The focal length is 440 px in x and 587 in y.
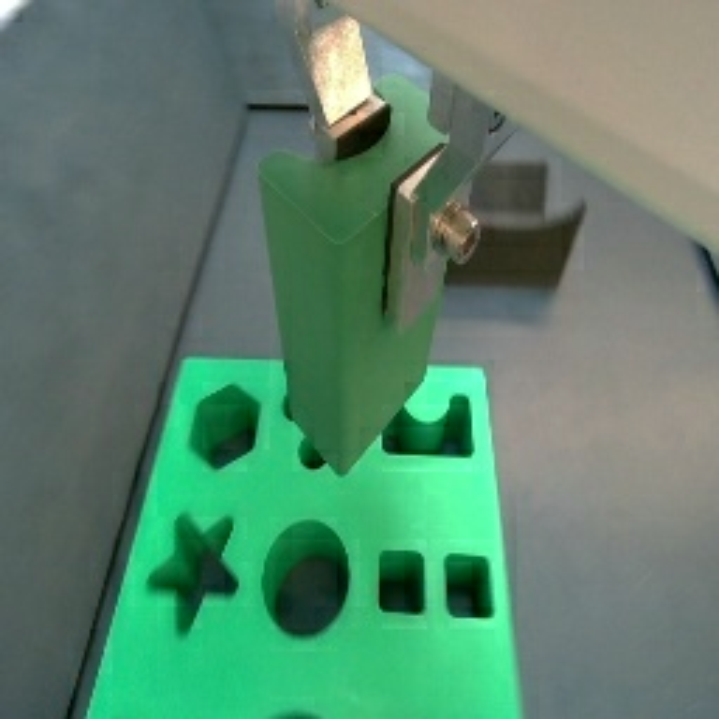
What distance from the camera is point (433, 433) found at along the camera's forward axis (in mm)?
318

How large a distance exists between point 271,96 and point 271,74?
46 millimetres

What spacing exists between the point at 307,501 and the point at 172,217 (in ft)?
0.92

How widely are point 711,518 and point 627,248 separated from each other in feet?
0.71

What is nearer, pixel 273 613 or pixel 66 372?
pixel 273 613

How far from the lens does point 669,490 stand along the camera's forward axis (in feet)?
1.08

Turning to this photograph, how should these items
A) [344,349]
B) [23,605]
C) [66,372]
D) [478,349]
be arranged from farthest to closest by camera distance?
[478,349], [66,372], [23,605], [344,349]

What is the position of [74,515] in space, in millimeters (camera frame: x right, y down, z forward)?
(-192, 80, 303)

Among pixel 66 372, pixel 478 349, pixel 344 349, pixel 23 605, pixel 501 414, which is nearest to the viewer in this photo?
pixel 344 349

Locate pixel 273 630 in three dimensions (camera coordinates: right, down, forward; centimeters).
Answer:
(-4.4, 11.4, 24.9)

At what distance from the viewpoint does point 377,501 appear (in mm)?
283

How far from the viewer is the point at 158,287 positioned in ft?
1.34

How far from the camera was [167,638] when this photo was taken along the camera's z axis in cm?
24.9

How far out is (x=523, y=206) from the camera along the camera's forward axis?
1.534ft

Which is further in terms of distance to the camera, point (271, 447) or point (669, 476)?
point (669, 476)

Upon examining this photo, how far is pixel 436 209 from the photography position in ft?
0.38

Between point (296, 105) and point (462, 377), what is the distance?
0.41m

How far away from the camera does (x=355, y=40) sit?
0.403ft

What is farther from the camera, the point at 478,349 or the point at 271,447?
the point at 478,349

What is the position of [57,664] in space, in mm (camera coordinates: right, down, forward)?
(-186, 144, 276)

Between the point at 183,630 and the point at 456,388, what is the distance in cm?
21.3

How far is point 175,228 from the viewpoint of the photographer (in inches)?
17.39

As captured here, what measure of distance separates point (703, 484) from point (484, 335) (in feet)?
0.61
